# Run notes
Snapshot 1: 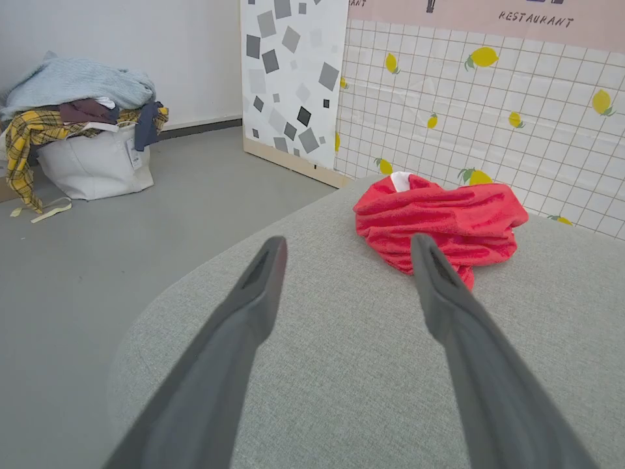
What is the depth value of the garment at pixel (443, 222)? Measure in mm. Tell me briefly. The garment at pixel (443, 222) sits about 292 mm away.
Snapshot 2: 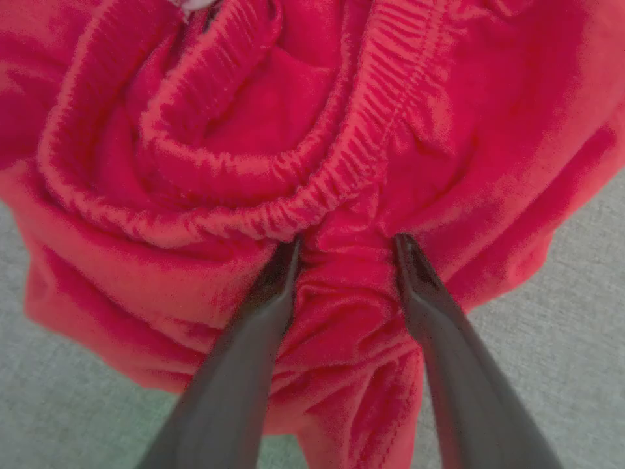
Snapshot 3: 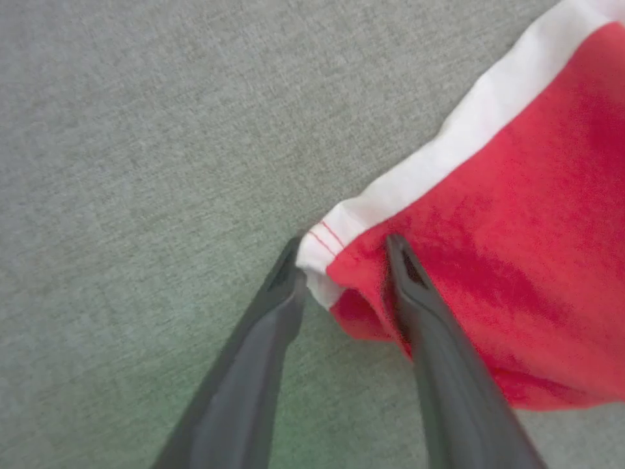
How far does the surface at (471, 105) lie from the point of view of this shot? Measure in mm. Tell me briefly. 96 mm.
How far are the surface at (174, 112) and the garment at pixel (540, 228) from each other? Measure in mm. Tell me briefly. Around 122 mm, point to point.
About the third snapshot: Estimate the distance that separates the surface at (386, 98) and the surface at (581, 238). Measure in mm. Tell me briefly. ~79 mm
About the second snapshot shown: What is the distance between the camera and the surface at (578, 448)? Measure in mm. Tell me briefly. The depth is 98 mm.
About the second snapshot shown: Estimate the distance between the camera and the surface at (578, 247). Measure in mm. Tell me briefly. Depth: 107 mm.
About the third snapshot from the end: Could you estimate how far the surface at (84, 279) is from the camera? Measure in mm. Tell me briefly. It's 868 mm away.
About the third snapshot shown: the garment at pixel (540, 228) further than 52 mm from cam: yes
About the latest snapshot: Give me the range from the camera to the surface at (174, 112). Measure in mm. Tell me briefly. About 99 mm from the camera.
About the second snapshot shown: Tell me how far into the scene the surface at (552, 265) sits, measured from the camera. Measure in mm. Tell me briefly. The camera is 106 mm from the surface at (552, 265).
